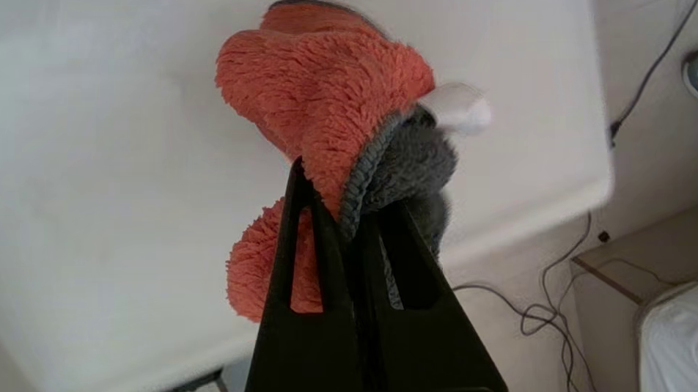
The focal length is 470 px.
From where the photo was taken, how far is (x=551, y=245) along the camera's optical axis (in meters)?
1.276

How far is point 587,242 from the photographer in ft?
4.208

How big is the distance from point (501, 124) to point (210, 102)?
0.164 m

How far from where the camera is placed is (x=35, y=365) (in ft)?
0.855

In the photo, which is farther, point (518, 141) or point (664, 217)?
point (664, 217)

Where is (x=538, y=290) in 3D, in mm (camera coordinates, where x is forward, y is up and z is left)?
(1301, -248, -495)

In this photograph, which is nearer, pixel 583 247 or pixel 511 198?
pixel 511 198

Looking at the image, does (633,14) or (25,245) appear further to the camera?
(633,14)

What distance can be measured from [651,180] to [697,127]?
0.161 meters

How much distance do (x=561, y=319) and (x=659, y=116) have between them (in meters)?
0.569

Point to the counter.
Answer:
(53,138)

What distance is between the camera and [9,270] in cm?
24.1

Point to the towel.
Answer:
[331, 94]

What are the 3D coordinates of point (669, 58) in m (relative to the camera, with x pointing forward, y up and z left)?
(1.147, 0.318, -0.735)

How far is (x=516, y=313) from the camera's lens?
1309 millimetres

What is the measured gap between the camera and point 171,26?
0.760 ft

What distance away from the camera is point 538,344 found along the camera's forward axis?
4.429 ft

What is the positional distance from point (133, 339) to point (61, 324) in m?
0.041

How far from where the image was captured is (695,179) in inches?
49.35
